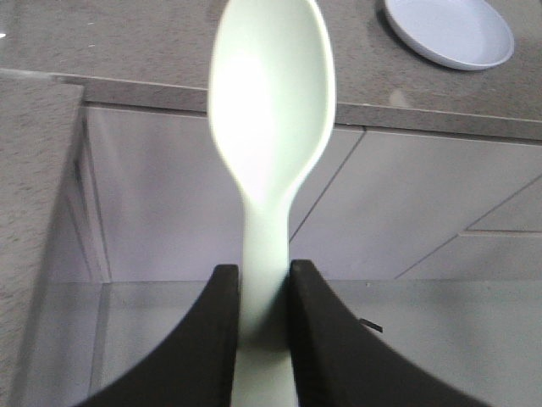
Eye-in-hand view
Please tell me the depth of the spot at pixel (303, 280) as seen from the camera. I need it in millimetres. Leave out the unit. 104
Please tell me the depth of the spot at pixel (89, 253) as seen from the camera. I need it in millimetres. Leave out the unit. 866
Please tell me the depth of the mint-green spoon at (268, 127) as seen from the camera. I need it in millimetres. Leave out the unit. 137
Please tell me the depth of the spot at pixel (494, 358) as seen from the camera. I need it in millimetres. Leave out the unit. 1284
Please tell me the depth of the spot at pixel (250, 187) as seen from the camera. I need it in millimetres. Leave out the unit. 129
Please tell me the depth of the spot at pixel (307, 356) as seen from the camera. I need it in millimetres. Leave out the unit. 88
